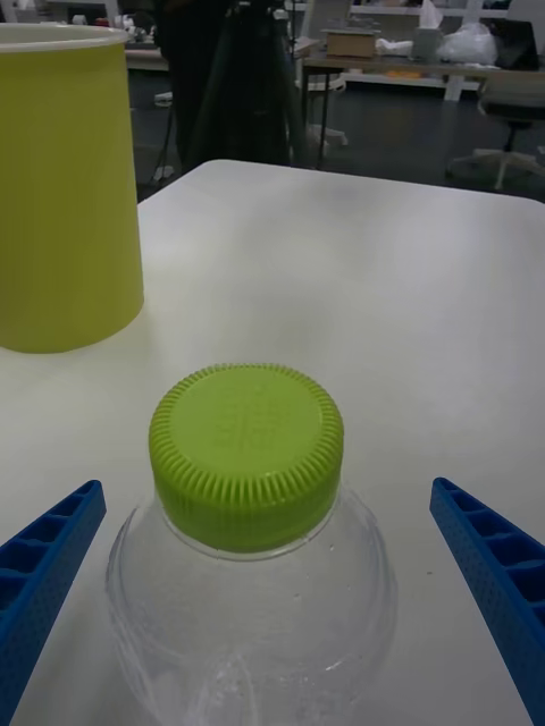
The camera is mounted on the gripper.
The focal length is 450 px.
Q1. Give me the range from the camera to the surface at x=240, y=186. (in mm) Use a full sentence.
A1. The depth of the surface at x=240, y=186 is 753mm.

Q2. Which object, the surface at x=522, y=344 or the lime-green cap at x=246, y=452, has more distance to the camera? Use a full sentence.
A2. Comparing the lime-green cap at x=246, y=452 and the surface at x=522, y=344, the more distant object is the surface at x=522, y=344.

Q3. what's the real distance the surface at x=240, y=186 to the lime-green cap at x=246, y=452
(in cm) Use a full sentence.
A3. A straight line from the surface at x=240, y=186 to the lime-green cap at x=246, y=452 would be 75.9cm long.

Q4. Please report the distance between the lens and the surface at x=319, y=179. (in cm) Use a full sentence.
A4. The range from the camera to the surface at x=319, y=179 is 78.4cm.

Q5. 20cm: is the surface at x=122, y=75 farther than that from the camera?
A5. Yes.

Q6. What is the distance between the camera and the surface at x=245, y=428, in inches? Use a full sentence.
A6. Measured from the camera, the surface at x=245, y=428 is 2.7in away.

